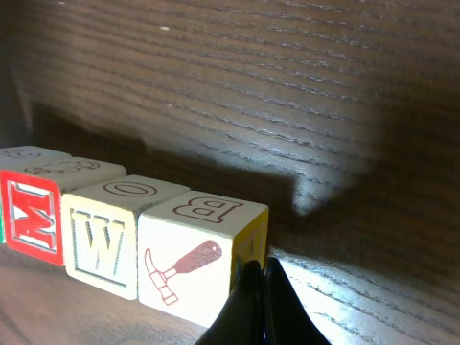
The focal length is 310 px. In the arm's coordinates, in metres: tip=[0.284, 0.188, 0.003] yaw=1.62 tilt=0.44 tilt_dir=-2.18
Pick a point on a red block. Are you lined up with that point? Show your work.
Red block: at (30, 192)
Spot straight below the gripper: (271, 263)
Error right in the image ≈ -0.072 m
Error up in the image ≈ 0.027 m
Image right, in the arm's axes = (cos(yaw), sin(yaw)) = (cos(1.62), sin(1.62)) = (-0.049, 0.999)
Image up, in the arm's axes = (-sin(yaw), cos(yaw)) = (-0.999, -0.049)
Move = error right · image right + error up · image up = -0.072 · (-0.049, 0.999) + 0.027 · (-0.999, -0.049) = (-0.023, -0.073) m
New position = tip + move = (0.284, 0.188) + (-0.023, -0.073) = (0.261, 0.115) m
Distance to move = √((-0.023)² + (-0.073)²) = 0.077 m
Lined up (within 0.02 m)? 0.077 ≥ 0.02, so no
